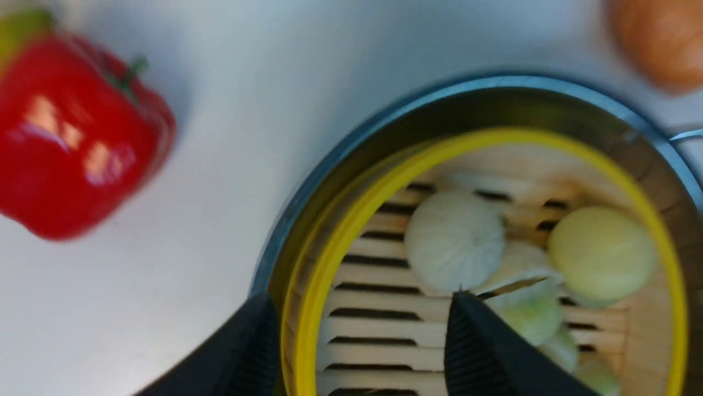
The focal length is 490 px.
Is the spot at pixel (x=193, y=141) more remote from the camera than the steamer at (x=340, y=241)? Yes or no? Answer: Yes
